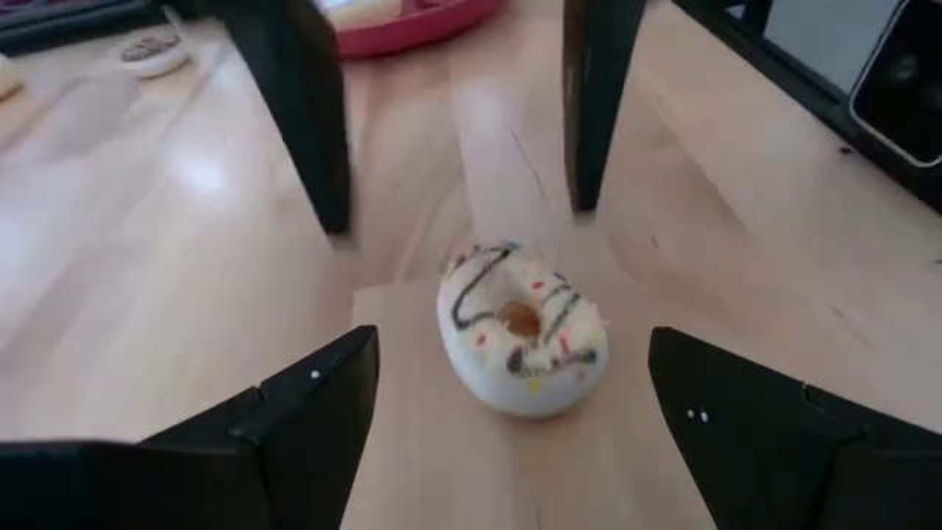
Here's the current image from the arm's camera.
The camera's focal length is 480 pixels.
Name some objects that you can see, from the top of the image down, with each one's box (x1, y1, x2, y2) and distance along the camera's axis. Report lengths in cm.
1. black electronic device: [849, 0, 942, 168]; 15.5 cm
2. white frosted donut: [437, 243, 609, 417]; 10.7 cm

